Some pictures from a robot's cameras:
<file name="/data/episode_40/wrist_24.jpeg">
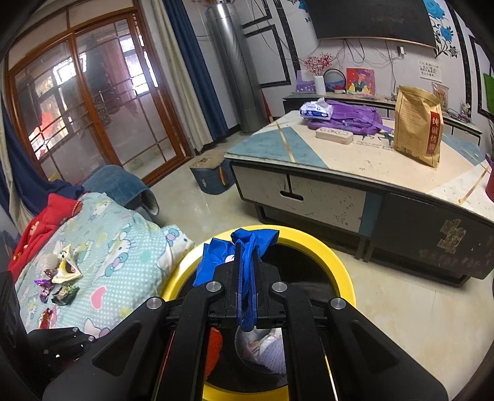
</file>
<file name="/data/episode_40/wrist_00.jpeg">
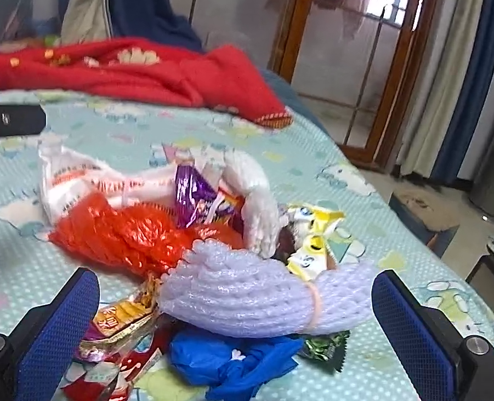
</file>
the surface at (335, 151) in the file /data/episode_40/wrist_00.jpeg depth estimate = 0.57 meters
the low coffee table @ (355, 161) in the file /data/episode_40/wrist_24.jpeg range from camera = 0.53 meters
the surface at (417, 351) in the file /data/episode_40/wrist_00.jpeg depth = 0.08 meters
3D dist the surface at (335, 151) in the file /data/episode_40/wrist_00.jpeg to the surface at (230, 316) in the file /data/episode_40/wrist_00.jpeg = 0.47 meters
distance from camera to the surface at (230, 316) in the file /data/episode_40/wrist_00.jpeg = 0.15 meters
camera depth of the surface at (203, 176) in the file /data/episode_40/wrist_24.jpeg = 1.30 meters
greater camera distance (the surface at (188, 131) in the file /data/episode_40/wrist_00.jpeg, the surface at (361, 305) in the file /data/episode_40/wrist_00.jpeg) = the surface at (188, 131) in the file /data/episode_40/wrist_00.jpeg
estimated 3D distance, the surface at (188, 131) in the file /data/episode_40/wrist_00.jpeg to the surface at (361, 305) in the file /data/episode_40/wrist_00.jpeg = 0.39 meters
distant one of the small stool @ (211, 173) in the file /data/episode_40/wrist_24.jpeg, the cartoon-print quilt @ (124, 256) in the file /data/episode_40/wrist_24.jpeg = the small stool
